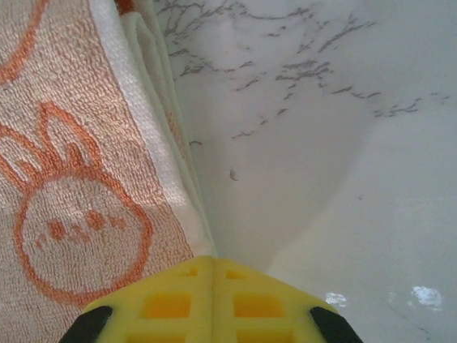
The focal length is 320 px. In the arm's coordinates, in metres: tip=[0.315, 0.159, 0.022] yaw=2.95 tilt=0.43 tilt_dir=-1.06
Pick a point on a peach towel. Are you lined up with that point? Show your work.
Peach towel: at (57, 181)
Where the gripper would land: (222, 257)
Gap right in the picture ≈ -0.049 m
Gap up in the picture ≈ 0.025 m
Picture right, in the arm's axes = (cos(yaw), sin(yaw)) = (cos(2.95), sin(2.95)) = (-0.982, 0.190)
Picture up, in the arm's axes = (-sin(yaw), cos(yaw)) = (-0.190, -0.982)
Move = gap right * picture right + gap up * picture up = -0.049 * (-0.982, 0.190) + 0.025 * (-0.190, -0.982) = (0.043, -0.034) m
Goal = tip + move = (0.315, 0.159) + (0.043, -0.034) = (0.358, 0.125) m
Distance to move = sqrt(0.043^2 + (-0.034)^2) = 0.055 m
Lined up (within 0.02 m)? 0.055 >= 0.02, so no
